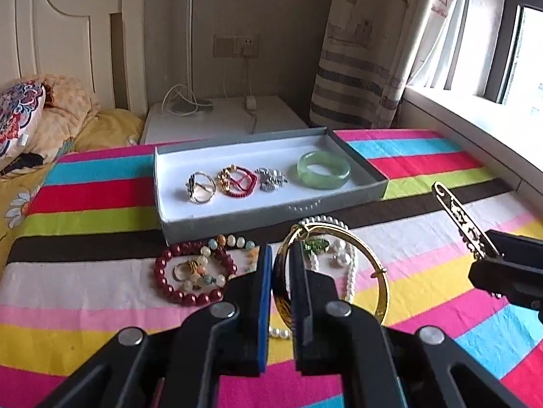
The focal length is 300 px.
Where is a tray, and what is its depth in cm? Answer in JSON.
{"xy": [202, 223], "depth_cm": 30.1}
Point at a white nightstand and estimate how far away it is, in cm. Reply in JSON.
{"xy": [226, 120], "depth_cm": 94.2}
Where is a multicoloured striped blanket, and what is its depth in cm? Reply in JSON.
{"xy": [75, 283], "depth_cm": 23.8}
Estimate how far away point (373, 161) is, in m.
0.497
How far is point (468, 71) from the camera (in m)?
0.806
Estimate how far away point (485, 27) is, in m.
0.724
